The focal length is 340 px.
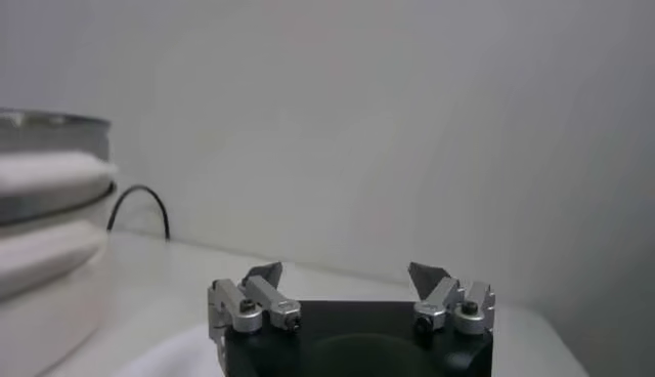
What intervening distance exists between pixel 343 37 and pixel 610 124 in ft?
1.271

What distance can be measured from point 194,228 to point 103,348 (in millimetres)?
269

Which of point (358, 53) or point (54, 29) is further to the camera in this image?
point (54, 29)

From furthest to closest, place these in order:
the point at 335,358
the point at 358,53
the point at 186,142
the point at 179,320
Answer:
1. the point at 186,142
2. the point at 358,53
3. the point at 179,320
4. the point at 335,358

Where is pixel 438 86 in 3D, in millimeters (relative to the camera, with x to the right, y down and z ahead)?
(155, -153, 490)

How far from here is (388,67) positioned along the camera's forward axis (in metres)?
0.498

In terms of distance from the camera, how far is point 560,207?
1.602ft

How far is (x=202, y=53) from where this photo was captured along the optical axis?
21.28 inches

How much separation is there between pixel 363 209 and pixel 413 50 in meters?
0.248

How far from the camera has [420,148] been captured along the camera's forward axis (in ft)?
1.680

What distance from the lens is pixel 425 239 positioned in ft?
1.760

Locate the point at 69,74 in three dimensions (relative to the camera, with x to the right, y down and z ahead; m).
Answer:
(-0.474, -0.213, 0.608)

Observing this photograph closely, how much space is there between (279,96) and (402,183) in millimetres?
236

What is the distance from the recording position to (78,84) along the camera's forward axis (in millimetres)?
607

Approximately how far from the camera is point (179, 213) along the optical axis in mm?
618

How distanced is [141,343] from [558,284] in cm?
57.5

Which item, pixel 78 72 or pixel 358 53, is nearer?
pixel 358 53

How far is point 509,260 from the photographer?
0.518 m

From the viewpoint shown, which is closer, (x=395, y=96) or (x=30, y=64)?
(x=395, y=96)

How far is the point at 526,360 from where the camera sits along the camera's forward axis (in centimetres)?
44.5

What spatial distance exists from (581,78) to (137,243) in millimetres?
769

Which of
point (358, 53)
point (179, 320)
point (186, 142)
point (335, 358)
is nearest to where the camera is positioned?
point (335, 358)

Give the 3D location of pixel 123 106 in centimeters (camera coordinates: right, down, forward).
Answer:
(-36.5, -15.1, 59.1)
